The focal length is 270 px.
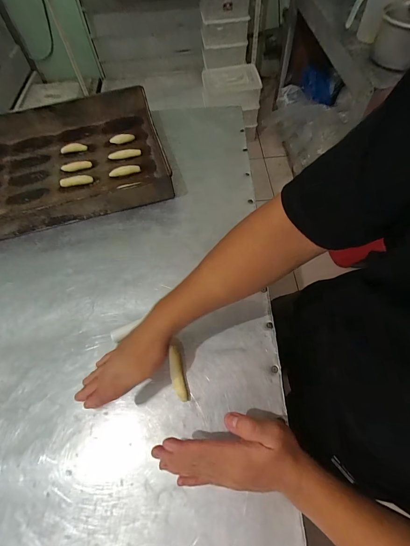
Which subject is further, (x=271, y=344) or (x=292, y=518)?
(x=271, y=344)

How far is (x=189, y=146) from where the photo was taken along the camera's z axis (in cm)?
65.8

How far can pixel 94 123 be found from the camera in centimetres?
69.5

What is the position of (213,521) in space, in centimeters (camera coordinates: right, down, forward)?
(1.0, 28.9, 31.4)

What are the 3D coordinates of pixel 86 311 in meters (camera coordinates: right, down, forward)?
(-0.195, 0.064, 0.445)

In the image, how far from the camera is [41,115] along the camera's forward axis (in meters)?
0.666

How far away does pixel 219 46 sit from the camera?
5.270ft

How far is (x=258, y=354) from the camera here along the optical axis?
15.96 inches

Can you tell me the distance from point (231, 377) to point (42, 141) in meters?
0.704

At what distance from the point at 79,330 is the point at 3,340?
0.399 feet

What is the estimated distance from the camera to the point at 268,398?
0.374 m

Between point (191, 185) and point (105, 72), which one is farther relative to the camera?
point (105, 72)

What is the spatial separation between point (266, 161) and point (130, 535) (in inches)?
75.04

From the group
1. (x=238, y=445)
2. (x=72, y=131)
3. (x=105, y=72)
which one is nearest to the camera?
(x=238, y=445)

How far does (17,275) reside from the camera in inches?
18.88

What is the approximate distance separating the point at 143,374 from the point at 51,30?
2216mm

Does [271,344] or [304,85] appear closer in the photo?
[271,344]

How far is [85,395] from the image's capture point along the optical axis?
37.6 centimetres

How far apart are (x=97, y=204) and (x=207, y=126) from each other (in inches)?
13.83

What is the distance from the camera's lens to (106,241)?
0.512 m

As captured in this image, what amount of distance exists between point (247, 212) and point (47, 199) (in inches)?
16.53

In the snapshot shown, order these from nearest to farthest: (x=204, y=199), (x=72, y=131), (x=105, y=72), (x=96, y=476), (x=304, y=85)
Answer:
(x=96, y=476)
(x=204, y=199)
(x=72, y=131)
(x=304, y=85)
(x=105, y=72)

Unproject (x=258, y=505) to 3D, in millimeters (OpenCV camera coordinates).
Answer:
(62, 274, 318)
